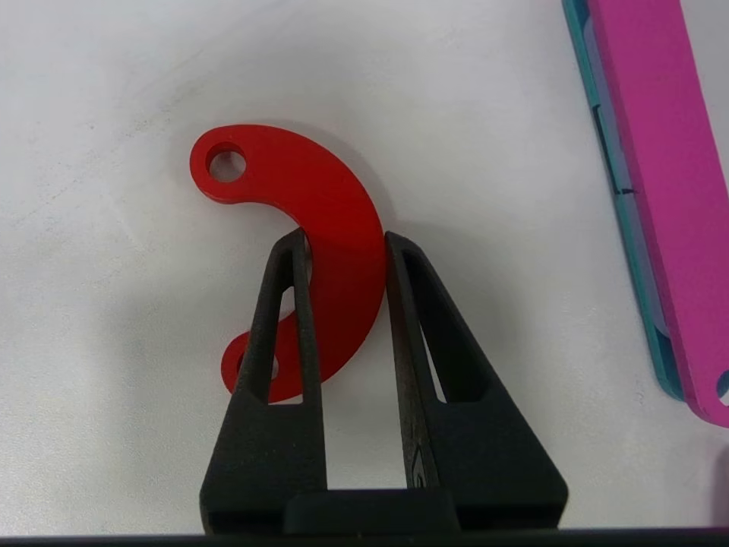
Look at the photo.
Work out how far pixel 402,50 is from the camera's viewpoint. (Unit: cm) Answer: 13 centimeters
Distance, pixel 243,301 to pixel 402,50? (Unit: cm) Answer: 8 centimeters
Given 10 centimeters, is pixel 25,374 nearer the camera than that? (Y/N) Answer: N
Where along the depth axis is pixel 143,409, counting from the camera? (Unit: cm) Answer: 12 centimeters
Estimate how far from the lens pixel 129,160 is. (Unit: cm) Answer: 12 centimeters
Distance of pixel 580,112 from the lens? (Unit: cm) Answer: 14 centimeters
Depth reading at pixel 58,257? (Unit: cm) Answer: 12 centimeters
